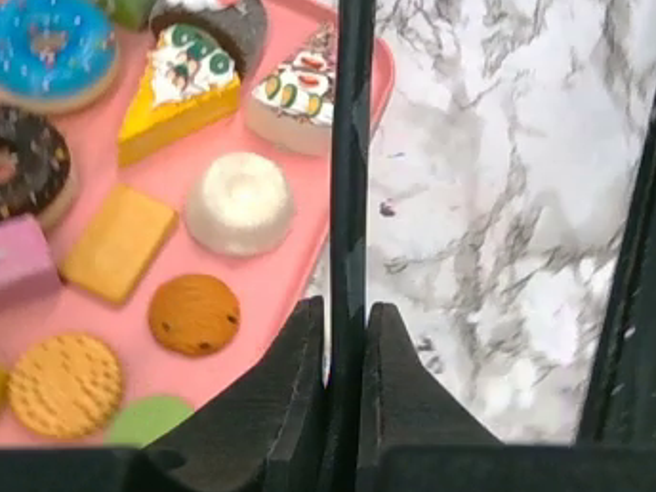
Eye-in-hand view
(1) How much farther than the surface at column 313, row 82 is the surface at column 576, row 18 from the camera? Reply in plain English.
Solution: Estimated 109 mm.
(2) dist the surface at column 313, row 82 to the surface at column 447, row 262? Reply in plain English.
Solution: The distance is about 123 mm.
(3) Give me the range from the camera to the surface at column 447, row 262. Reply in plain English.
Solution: The camera is 418 mm from the surface at column 447, row 262.
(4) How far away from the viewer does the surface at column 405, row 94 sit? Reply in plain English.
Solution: I'd say 453 mm.
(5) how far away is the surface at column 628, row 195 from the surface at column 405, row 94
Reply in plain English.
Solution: 155 mm
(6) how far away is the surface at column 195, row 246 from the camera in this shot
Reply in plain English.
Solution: Estimated at 390 mm.
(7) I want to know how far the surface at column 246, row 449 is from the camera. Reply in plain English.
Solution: Looks like 79 mm.
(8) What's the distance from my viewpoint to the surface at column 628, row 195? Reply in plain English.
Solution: 460 mm, roughly.
